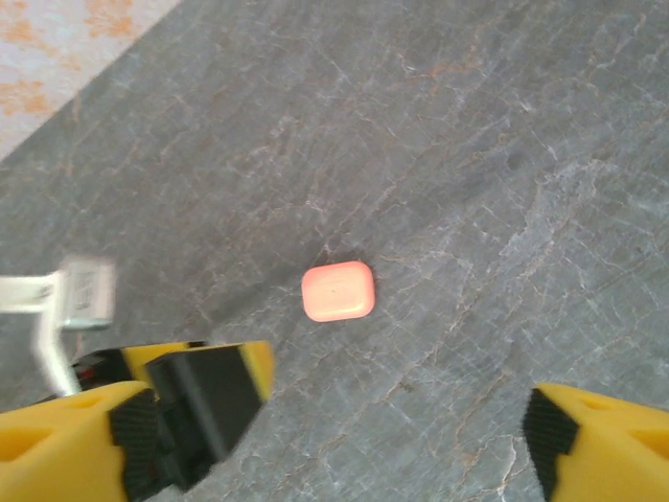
Prompt: How far is the case from where the fingertips are in cm? No need to be exact. Answer in a sentence.
Response: The gap between the jaw tips and the case is about 23 cm.

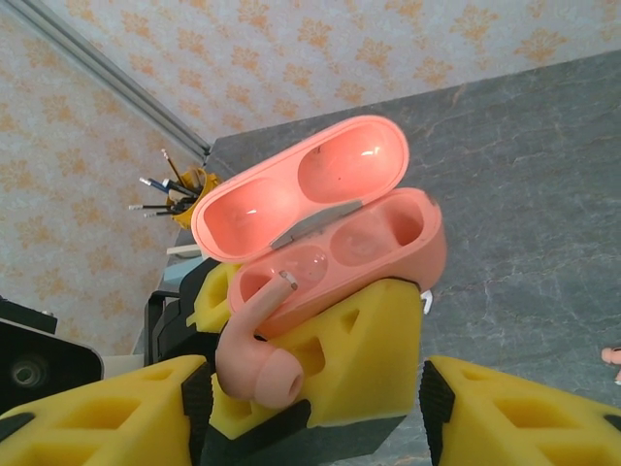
Prompt: How far is the salmon-pink pebble-shaped plastic charging case at <374, 254> from where the fingertips are in cm? No need to be exact. Answer in a sentence.
Response: The gap between the jaw tips and the salmon-pink pebble-shaped plastic charging case at <374, 254> is about 3 cm.

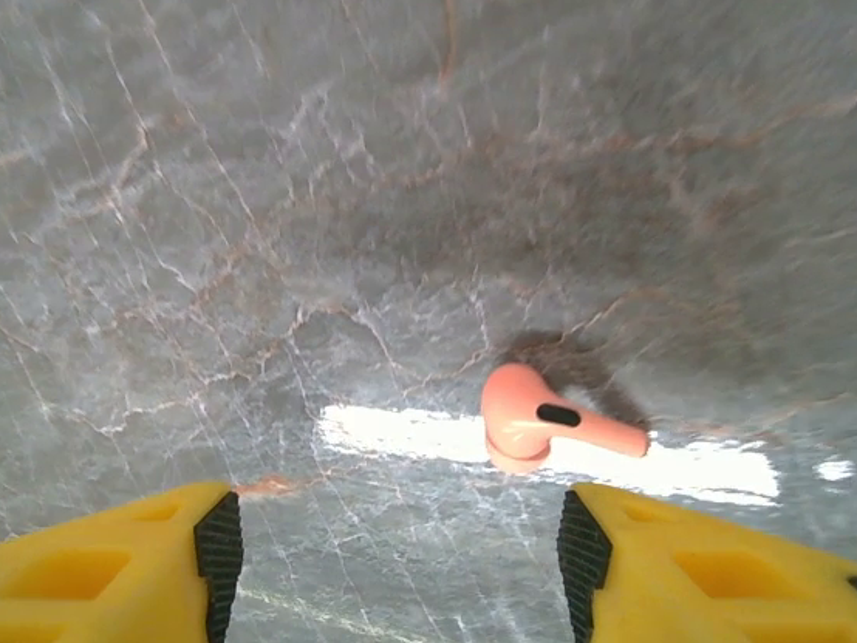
Prompt: How far is the salmon earbud at <554, 419> from where the fingertips are in cm? No need to be exact. Answer in a sentence.
Response: The gap between the jaw tips and the salmon earbud at <554, 419> is about 3 cm.

